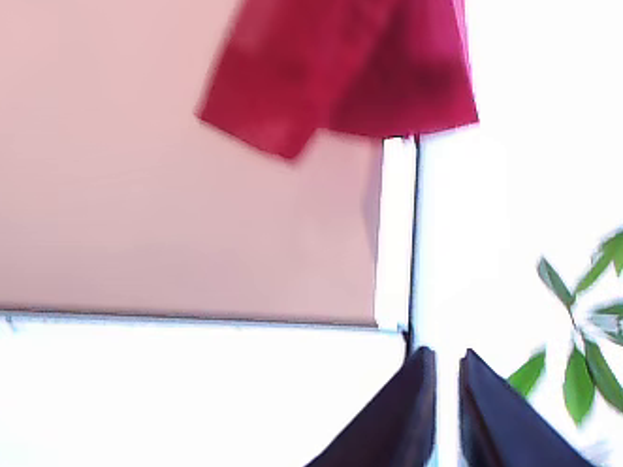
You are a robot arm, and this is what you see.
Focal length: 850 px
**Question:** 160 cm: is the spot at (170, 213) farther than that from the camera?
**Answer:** no

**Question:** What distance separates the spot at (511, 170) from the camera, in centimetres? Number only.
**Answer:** 64.2

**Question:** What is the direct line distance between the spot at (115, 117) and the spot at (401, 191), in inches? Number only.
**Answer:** 9.5

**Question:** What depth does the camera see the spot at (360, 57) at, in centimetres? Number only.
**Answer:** 53.2

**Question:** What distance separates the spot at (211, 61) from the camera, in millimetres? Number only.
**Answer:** 707

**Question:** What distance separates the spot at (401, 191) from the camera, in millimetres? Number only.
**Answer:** 663

